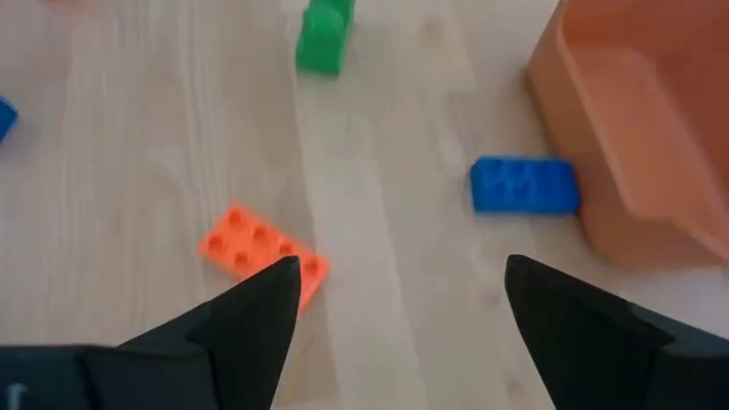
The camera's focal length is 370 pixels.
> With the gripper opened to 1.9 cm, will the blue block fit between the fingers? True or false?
False
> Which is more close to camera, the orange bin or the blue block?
The blue block
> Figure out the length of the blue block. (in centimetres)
Approx. 6.7 cm
